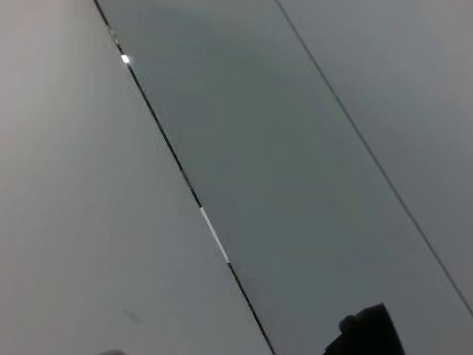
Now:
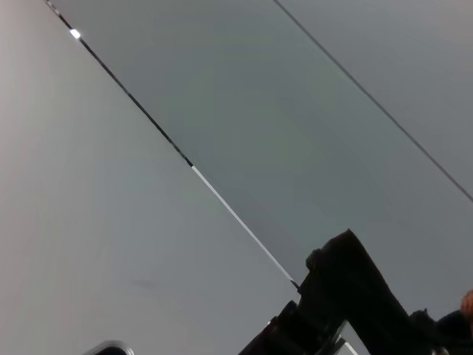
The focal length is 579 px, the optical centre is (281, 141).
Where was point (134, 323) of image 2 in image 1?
[110, 352]
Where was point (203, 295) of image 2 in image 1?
[183, 341]
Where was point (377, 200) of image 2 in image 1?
[376, 287]
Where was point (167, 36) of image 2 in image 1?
[214, 87]
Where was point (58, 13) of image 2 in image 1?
[116, 42]
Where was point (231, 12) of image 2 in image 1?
[281, 81]
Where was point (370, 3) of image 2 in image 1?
[413, 105]
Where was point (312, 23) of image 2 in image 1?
[354, 109]
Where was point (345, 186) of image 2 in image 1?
[348, 267]
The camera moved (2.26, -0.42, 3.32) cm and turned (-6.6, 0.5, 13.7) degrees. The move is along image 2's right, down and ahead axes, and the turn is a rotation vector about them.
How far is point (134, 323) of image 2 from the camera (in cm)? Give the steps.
Same point in image 1: (110, 352)
Lens distortion: small
Without the rotation = (110, 352) rotated by (6.6, -0.5, -13.7) degrees = (156, 313)
Disparity in x = 156 - 134 = 22 px
Pixels from centre = 156 - 281 = -125 px
Depth = (focal length * move right - pixels from centre * move ahead) / disparity = (579 * 2.26 - (-125) * 3.32) / 22 = (1308.54 - (-415)) / 22 = 1723.54 / 22 = 78.3 cm
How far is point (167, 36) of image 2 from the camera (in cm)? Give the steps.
Same point in image 1: (214, 87)
Lens distortion: small
Without the rotation = (214, 87) rotated by (6.6, -0.5, -13.7) degrees = (189, 38)
Disparity in x = 189 - 167 = 22 px
Pixels from centre = 189 - 281 = -92 px
Depth = (focal length * move right - pixels from centre * move ahead) / disparity = (579 * 2.26 - (-92) * 3.32) / 22 = (1308.54 - (-305.44)) / 22 = 1613.98 / 22 = 73.4 cm
